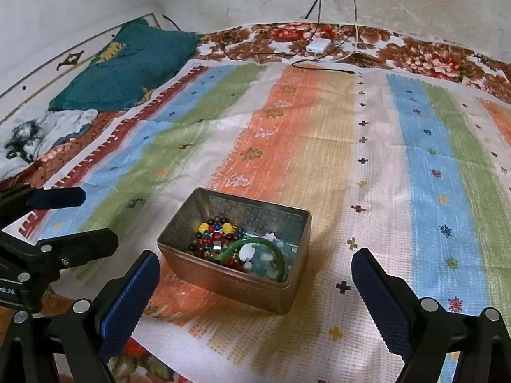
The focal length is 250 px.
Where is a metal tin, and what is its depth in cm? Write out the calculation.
Location: (259, 217)
Opposite edges: (218, 293), (248, 198)
Apparent span = sqrt((248 - 218)^2 + (293 - 198)^2) = 100 px
Real span ≈ 11.1 cm
Distance from the camera = focal length * real span / apparent span = 250 * 11.1 / 100 = 27.8 cm
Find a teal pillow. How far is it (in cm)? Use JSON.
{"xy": [142, 57], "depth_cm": 78.3}
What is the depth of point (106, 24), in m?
0.815
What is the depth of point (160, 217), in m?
0.351
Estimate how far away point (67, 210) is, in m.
0.375
